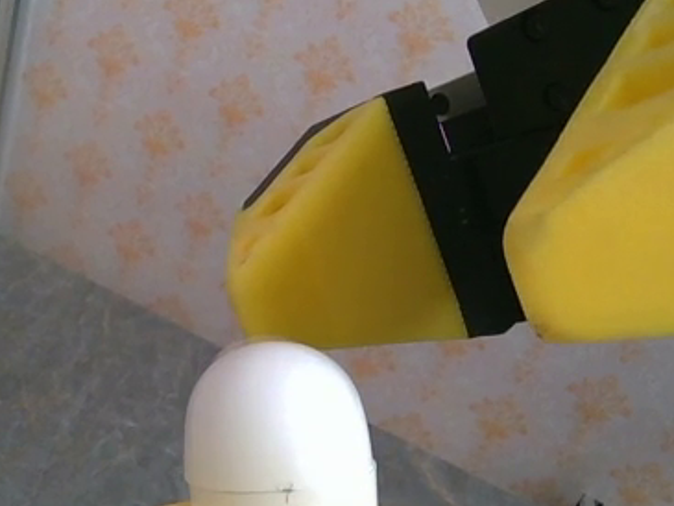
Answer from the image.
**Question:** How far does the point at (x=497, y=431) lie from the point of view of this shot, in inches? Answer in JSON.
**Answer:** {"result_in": 28.2}

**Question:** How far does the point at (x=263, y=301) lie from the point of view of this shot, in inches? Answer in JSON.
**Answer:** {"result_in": 5.0}

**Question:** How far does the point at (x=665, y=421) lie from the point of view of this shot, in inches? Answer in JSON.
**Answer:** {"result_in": 26.3}

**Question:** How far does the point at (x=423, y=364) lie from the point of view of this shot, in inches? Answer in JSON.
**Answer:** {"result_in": 28.4}

